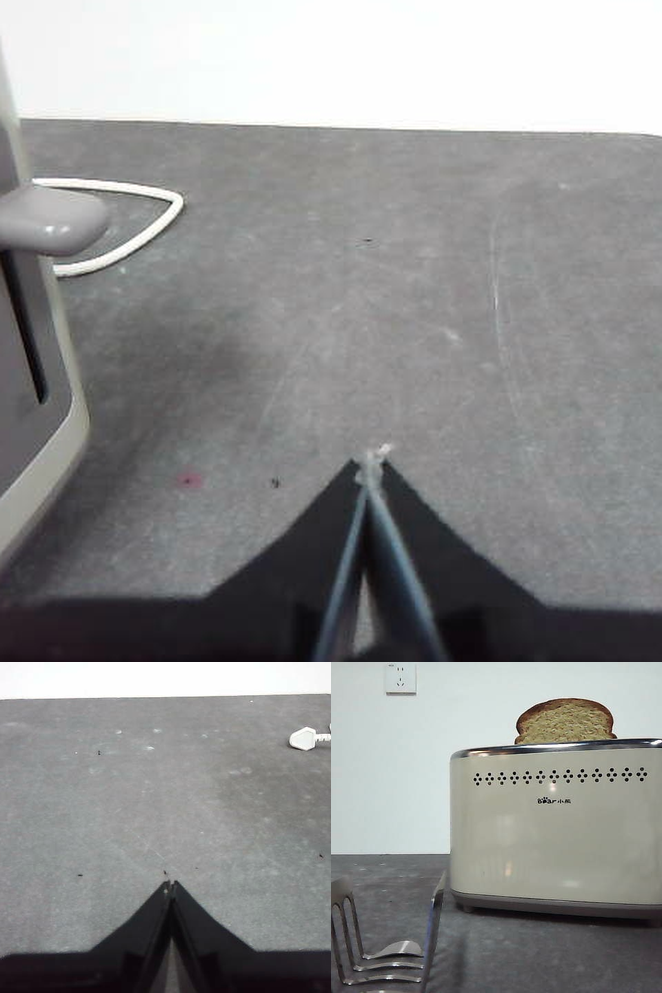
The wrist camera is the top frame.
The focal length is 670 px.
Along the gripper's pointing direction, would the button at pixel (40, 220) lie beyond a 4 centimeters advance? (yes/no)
Yes.
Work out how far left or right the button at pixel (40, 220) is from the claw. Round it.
Close to 4 inches to the left.
